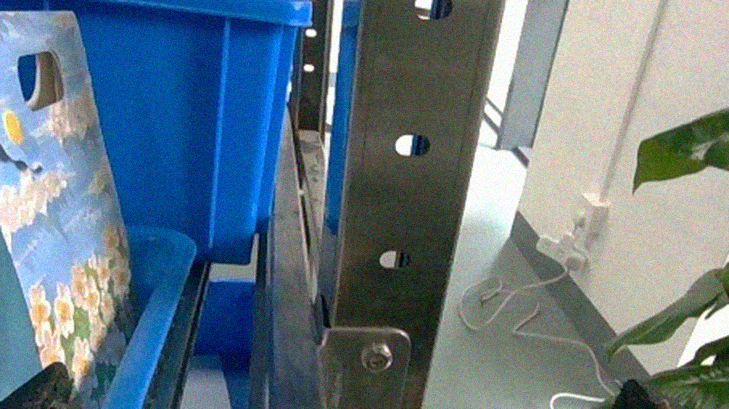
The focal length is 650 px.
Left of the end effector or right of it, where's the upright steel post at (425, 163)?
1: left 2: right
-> 2: right
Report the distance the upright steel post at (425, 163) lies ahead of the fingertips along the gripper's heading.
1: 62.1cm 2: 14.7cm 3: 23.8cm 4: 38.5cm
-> 2: 14.7cm
